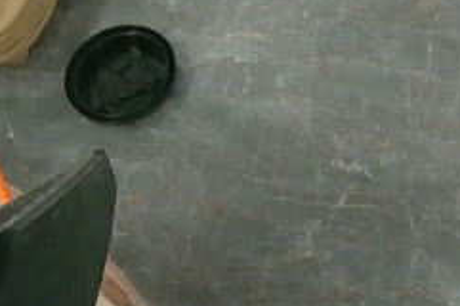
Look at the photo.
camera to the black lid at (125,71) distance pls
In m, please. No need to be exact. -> The black lid at (125,71) sits 0.62 m from the camera.
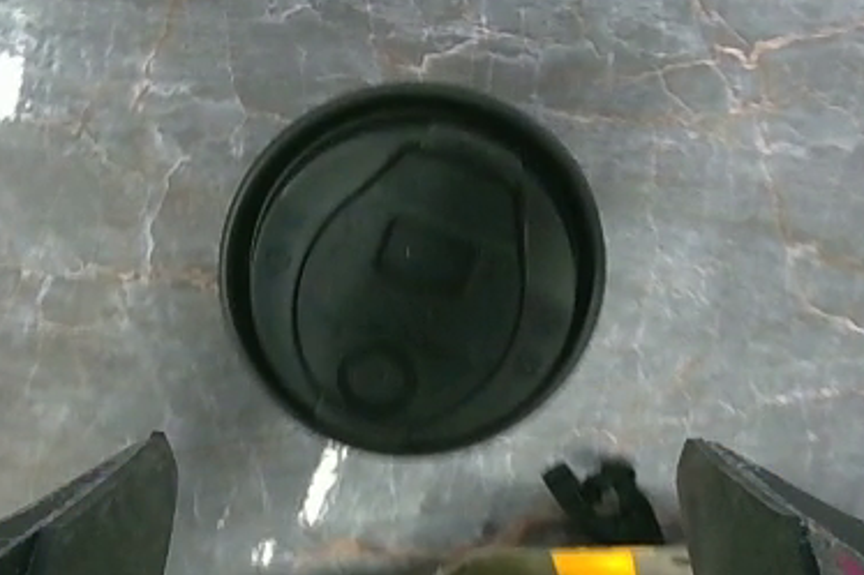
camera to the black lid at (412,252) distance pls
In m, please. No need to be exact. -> The black lid at (412,252) sits 0.19 m from the camera.
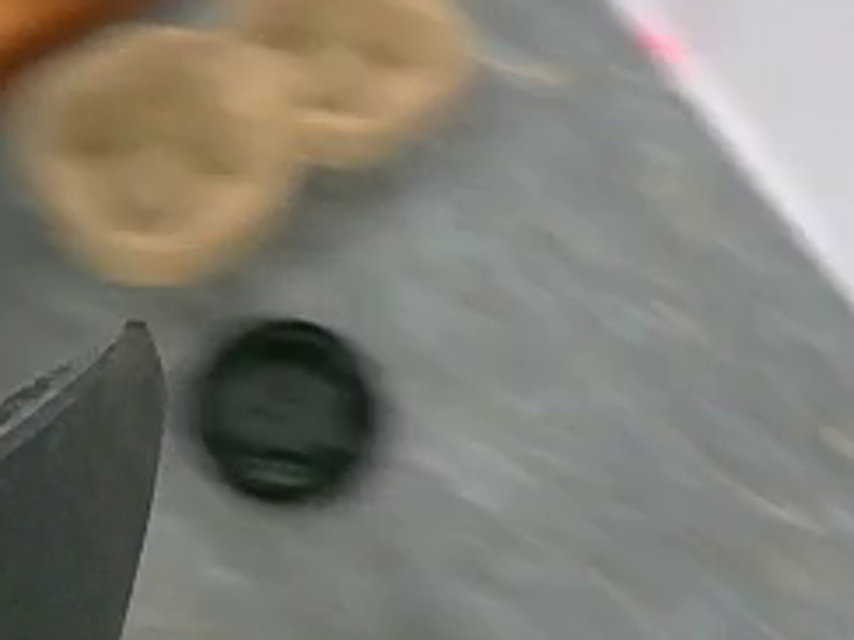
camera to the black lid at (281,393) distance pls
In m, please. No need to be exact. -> The black lid at (281,393) sits 0.64 m from the camera.
